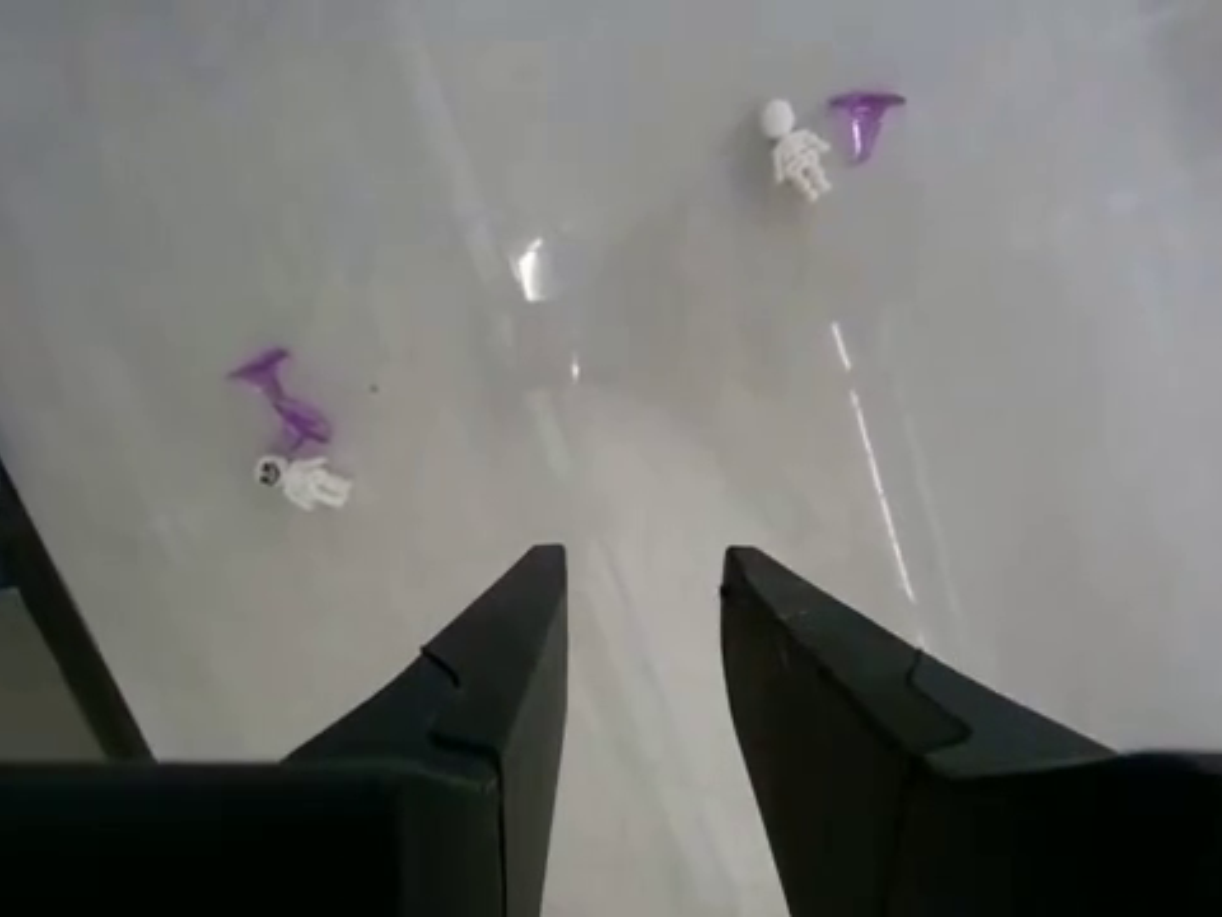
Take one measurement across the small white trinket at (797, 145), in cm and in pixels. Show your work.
Real size ≈ 3.3 cm
Opposite edges: (787, 102), (810, 201)
Size in the image = sqrt((810 - 787)^2 + (201 - 102)^2) = 102 px
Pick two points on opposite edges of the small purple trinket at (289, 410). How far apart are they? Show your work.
Real size ≈ 3.8 cm
Opposite edges: (254, 356), (312, 444)
Size in the image = sqrt((312 - 254)^2 + (444 - 356)^2) = 105 px
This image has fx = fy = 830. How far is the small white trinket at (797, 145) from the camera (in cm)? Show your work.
Depth = focal length * real size / size in the image = 830 * 3.3 / 102 = 26.9 cm
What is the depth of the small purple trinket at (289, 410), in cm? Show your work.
Depth = focal length * real size / size in the image = 830 * 3.8 / 105 = 30.0 cm
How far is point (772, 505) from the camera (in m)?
0.304
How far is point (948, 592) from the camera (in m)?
0.307
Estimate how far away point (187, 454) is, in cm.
31.6
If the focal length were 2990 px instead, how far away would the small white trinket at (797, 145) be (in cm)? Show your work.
Depth = focal length * real size / size in the image = 2990 * 3.3 / 102 = 96.7 cm
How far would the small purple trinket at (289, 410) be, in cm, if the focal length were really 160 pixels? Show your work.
Depth = focal length * real size / size in the image = 160 * 3.8 / 105 = 5.8 cm
